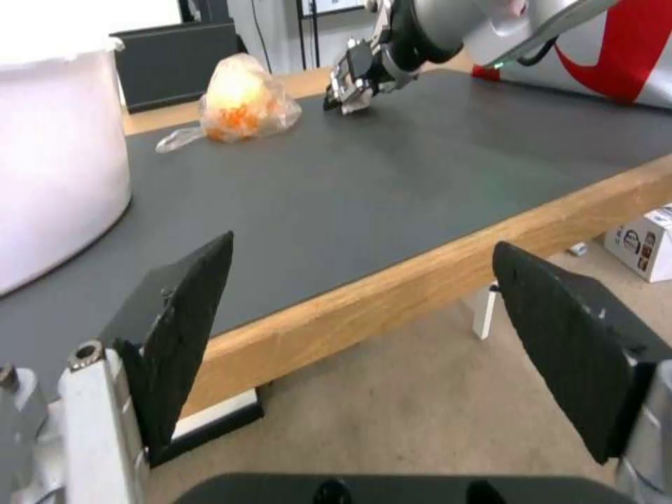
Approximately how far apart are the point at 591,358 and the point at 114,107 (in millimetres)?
284

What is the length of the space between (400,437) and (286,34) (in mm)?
2739

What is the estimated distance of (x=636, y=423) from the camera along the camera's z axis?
0.075 metres

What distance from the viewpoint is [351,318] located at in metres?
0.173

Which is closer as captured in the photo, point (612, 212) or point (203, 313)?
point (203, 313)

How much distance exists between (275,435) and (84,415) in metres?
1.080

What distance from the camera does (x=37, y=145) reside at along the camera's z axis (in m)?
0.181

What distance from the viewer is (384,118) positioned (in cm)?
38.7

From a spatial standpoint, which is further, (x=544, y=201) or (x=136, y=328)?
(x=544, y=201)

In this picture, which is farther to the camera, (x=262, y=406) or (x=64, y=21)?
(x=262, y=406)

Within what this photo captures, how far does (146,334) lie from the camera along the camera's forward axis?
0.077 m

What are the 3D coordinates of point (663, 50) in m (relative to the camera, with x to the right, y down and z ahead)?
(0.296, -0.136, 0.302)

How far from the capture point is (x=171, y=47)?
1.857ft

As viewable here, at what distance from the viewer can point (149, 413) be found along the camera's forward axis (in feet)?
0.253

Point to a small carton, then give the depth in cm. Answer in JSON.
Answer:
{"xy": [640, 241], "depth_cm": 141.9}

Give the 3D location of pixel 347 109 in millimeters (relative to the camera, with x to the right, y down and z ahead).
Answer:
(16, -127, 402)

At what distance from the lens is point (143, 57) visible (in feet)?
1.818
